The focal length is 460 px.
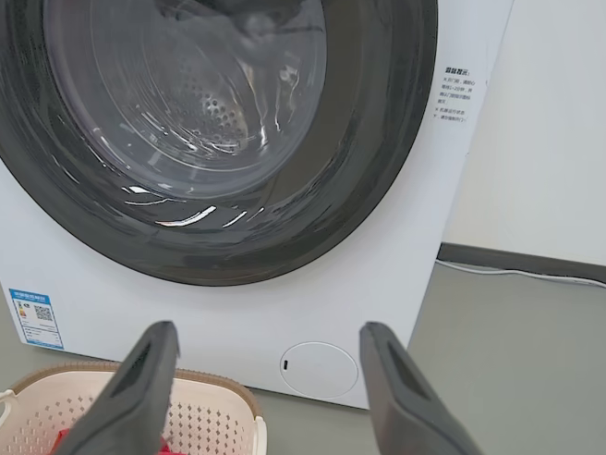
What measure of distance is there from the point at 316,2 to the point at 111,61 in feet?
0.771

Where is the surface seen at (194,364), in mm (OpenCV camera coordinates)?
(-161, 205, 657)

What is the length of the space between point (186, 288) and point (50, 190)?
8.03 inches

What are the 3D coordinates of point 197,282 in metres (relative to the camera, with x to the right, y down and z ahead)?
(-0.130, 0.068, 0.549)

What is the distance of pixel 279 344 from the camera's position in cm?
61.7

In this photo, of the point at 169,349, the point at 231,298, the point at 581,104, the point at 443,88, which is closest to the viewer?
the point at 169,349

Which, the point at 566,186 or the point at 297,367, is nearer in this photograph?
the point at 297,367

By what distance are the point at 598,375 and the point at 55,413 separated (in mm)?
830

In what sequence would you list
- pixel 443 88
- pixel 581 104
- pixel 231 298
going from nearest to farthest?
pixel 443 88
pixel 231 298
pixel 581 104

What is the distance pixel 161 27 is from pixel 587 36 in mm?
723

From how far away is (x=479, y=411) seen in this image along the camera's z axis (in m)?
0.690

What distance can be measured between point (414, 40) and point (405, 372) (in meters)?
0.358

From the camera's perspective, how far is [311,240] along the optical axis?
496 millimetres

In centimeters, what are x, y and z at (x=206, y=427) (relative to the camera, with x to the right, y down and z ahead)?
(-11.6, 24.3, 53.1)

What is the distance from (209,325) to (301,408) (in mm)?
188

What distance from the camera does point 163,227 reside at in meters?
0.530

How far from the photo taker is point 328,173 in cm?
46.9

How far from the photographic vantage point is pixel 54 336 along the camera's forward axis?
67.6 cm

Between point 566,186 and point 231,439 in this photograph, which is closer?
point 231,439

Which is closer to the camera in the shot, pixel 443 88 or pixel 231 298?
pixel 443 88

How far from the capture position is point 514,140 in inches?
36.35

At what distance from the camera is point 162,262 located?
543mm

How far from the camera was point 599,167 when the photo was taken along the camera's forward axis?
3.045ft
